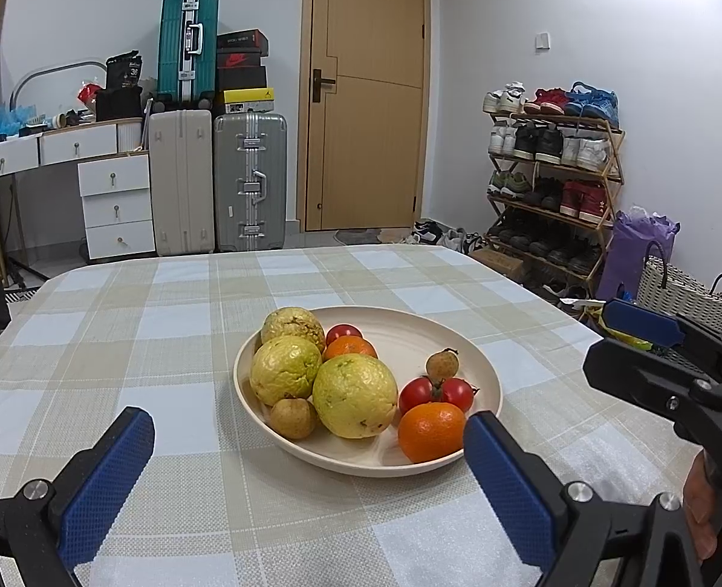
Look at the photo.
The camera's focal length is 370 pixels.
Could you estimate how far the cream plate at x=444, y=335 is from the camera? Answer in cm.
About 33.4 cm

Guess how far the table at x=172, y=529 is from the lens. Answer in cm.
About 15.3 cm

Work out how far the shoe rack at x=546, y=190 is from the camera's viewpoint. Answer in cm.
About 179.8 cm

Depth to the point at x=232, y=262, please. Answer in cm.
About 54.2 cm

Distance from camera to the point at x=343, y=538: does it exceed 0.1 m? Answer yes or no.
Yes

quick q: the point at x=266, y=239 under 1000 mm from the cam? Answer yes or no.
No

